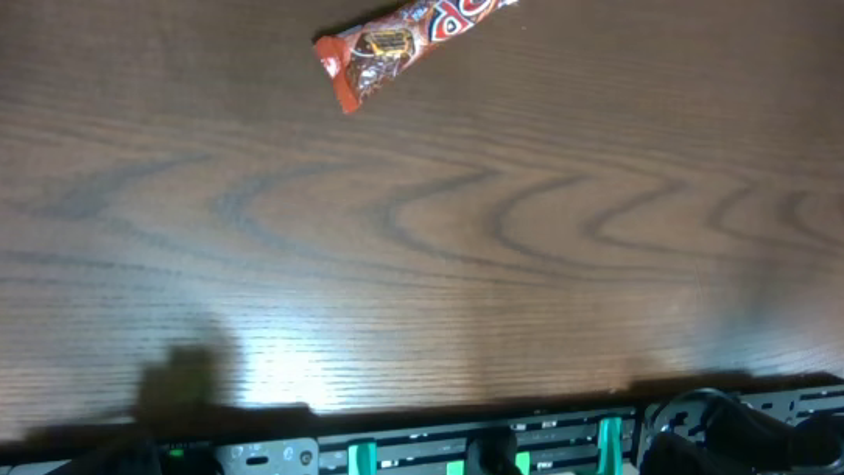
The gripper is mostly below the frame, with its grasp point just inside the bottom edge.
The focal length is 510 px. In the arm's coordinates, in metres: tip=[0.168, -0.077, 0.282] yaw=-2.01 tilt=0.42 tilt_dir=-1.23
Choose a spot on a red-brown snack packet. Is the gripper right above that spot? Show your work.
Red-brown snack packet: at (372, 52)
Spot straight below the gripper: (275, 264)
Gap right in the image ≈ 0.068 m
Gap up in the image ≈ 0.148 m
Image right, in the arm's axes = (cos(yaw), sin(yaw)) = (cos(-2.01), sin(-2.01)) = (-0.425, -0.905)
Image up, in the arm's axes = (-sin(yaw), cos(yaw)) = (0.905, -0.425)
Move = gap right * image right + gap up * image up = 0.068 * (-0.425, -0.905) + 0.148 * (0.905, -0.425) = (0.105, -0.124) m
Goal = tip + move = (0.168, -0.077) + (0.105, -0.124) = (0.273, -0.201) m
Distance to move = sqrt(0.105^2 + (-0.124)^2) = 0.162 m
Lined up (within 0.02 m)? 0.162 >= 0.02, so no
